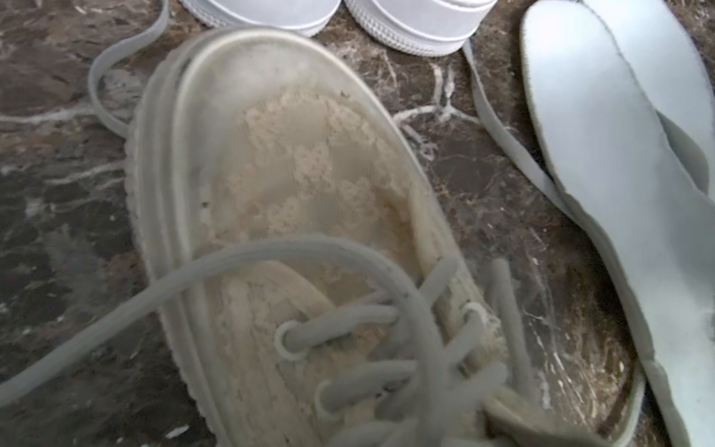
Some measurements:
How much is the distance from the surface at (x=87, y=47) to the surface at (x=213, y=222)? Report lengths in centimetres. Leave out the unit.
9.5
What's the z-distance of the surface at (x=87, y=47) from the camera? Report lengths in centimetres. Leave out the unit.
15.5
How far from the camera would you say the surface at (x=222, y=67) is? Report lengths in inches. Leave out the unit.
4.8
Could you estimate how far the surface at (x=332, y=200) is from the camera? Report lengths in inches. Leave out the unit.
5.1
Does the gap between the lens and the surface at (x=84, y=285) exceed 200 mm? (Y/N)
N
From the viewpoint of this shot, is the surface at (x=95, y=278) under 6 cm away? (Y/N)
N
